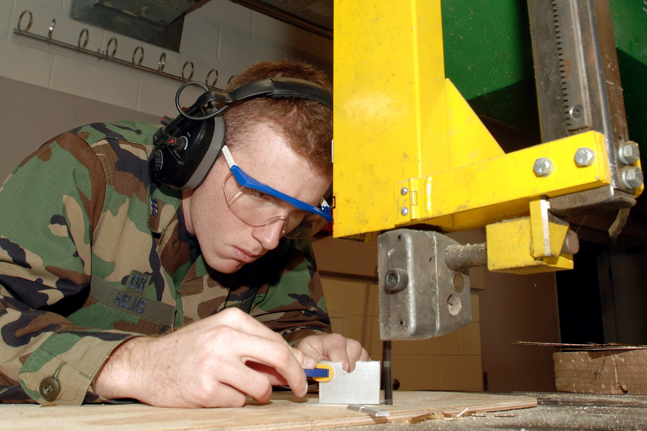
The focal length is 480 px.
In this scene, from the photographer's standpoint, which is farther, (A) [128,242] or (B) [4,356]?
(A) [128,242]

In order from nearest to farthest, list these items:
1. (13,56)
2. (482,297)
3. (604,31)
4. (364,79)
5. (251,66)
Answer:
(604,31) → (364,79) → (251,66) → (13,56) → (482,297)

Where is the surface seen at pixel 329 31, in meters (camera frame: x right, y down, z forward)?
(0.04, -1.30, 3.39)

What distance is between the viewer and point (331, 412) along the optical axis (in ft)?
2.67

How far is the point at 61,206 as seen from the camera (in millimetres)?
1088

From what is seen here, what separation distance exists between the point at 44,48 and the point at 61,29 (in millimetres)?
146

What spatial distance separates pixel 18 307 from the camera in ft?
3.20

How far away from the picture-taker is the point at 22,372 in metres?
0.87

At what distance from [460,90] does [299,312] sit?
1010mm

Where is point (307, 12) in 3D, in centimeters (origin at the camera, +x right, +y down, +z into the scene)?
(-10, -133, 312)

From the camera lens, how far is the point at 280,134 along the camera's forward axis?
4.27 ft

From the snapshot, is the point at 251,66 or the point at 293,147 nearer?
the point at 293,147

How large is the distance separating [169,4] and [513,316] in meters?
3.43

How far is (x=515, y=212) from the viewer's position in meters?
0.71

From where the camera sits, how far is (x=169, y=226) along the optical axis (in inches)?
55.6

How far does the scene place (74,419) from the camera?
68cm

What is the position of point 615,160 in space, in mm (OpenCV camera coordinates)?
(364, -68, 597)

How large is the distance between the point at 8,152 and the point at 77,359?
176 cm

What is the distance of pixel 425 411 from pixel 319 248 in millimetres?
2033

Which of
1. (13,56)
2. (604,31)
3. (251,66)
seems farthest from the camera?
(13,56)

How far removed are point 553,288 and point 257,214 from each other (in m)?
3.90

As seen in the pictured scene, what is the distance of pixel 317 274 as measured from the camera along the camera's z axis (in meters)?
1.88

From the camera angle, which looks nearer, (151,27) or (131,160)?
(131,160)
